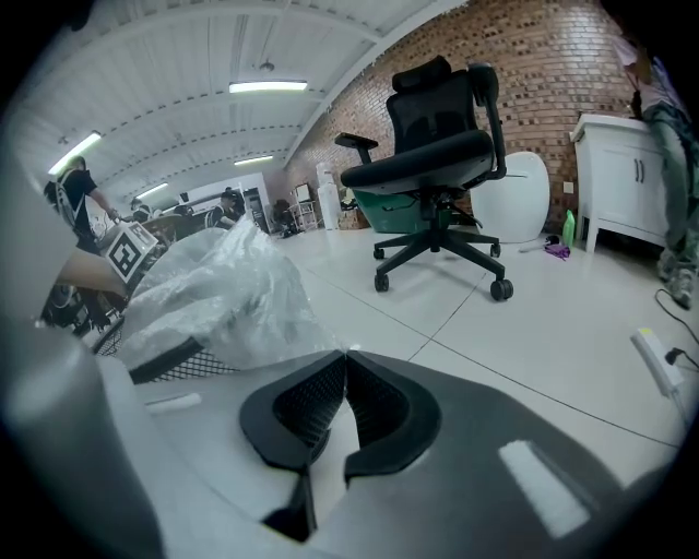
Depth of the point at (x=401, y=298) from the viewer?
about 53.1 centimeters
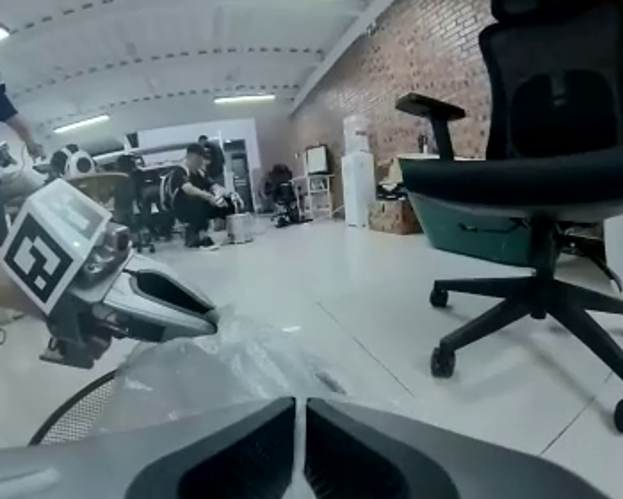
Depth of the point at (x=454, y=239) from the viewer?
about 153.3 centimeters
